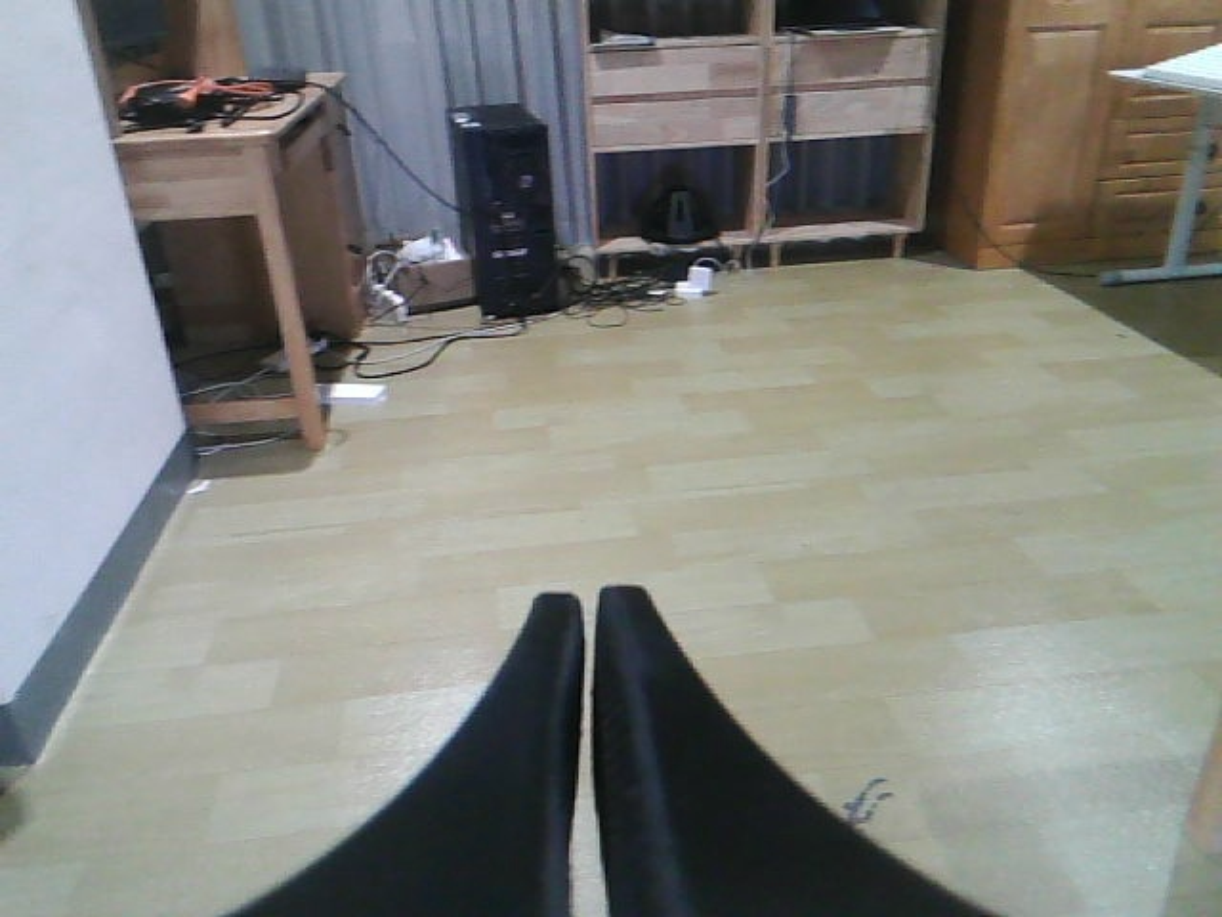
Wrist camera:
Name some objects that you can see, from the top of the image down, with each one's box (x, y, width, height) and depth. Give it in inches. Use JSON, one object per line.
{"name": "wooden cabinet", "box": [934, 0, 288, 267], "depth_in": 123.8}
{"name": "wooden shelf unit", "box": [582, 0, 365, 264], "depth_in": 122.8}
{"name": "gray curtain", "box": [237, 0, 355, 245], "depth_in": 131.5}
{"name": "wooden desk", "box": [115, 88, 248, 361], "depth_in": 76.3}
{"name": "black computer tower", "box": [447, 103, 111, 214], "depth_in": 110.3}
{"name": "black cable", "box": [563, 254, 111, 75], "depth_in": 125.8}
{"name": "white power adapter", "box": [687, 266, 27, 28], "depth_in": 124.3}

